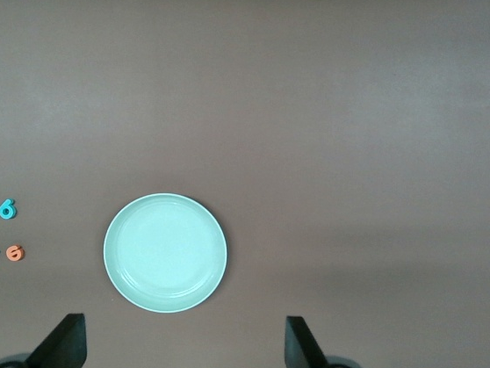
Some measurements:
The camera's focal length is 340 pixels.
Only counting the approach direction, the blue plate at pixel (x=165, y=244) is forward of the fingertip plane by 16 inches.
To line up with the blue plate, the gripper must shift left.
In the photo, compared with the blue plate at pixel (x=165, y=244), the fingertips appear lower.
